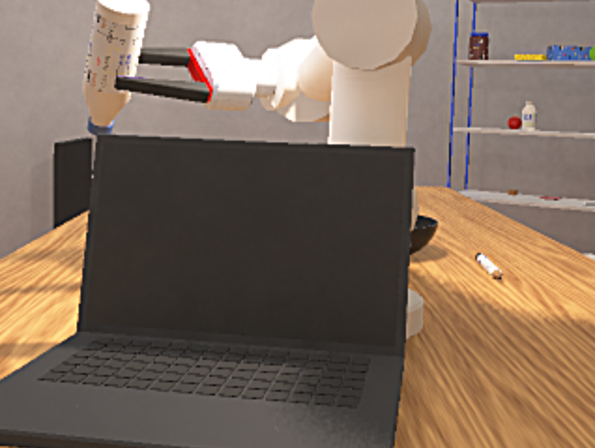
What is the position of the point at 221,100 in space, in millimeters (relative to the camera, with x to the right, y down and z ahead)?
(-93, -153, 899)

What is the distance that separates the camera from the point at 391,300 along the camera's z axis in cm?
69.8

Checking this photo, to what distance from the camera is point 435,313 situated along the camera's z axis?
2.893 feet

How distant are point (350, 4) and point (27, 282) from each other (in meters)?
0.568

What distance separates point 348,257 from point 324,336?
0.255ft

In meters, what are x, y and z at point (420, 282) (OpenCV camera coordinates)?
(0.174, 0.081, 1.038)

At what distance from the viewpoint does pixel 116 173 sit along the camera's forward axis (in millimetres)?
753

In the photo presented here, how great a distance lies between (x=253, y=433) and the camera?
53.4 cm

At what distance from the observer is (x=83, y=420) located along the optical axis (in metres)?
0.552

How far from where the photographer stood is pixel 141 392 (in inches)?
23.78

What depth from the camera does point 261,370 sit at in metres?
0.653

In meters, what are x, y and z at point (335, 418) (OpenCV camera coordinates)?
(0.029, 0.144, 0.560)

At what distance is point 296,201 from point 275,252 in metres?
0.053

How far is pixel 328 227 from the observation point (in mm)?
712

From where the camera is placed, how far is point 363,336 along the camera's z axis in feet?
2.303
